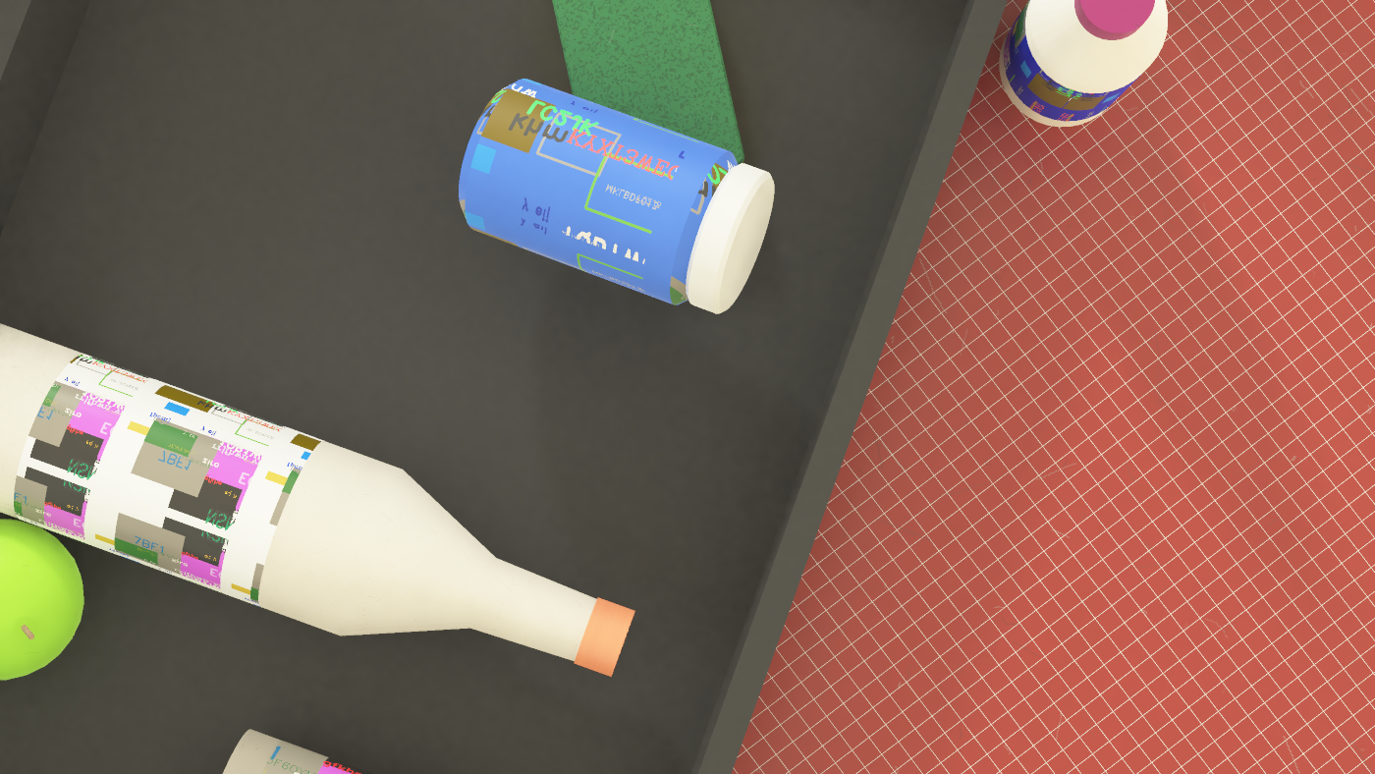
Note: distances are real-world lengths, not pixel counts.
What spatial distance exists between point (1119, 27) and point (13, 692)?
1.830ft

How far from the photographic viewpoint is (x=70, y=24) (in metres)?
1.013

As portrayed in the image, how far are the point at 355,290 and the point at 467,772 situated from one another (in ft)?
0.726

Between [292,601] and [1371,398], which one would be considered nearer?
[292,601]

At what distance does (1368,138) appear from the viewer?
102.9cm

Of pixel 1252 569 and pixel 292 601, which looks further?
pixel 1252 569

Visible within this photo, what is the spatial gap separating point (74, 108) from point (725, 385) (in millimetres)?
320

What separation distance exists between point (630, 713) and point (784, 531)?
0.124m

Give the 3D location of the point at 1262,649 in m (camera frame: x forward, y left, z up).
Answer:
(1.014, -0.257, -0.118)

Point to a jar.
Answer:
(615, 195)

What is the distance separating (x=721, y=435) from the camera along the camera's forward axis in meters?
1.016

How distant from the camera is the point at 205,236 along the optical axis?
3.351 ft

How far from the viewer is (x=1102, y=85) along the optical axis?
0.938m

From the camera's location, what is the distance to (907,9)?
40.53 inches

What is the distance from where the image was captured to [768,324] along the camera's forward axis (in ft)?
3.345

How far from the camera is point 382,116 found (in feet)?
3.364

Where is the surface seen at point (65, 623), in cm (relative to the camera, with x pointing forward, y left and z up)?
(96.6, 26.5, -10.1)
